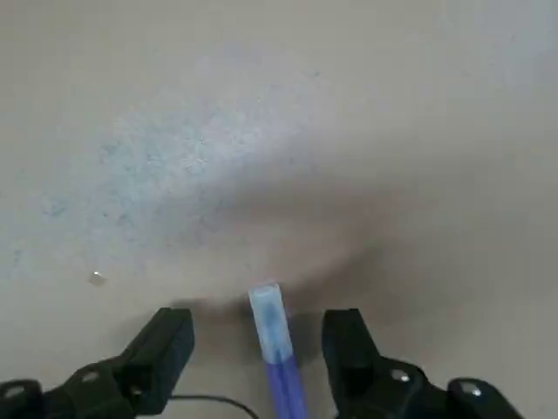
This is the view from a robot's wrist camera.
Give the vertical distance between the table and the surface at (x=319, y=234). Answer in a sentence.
Its height is 0.0in.

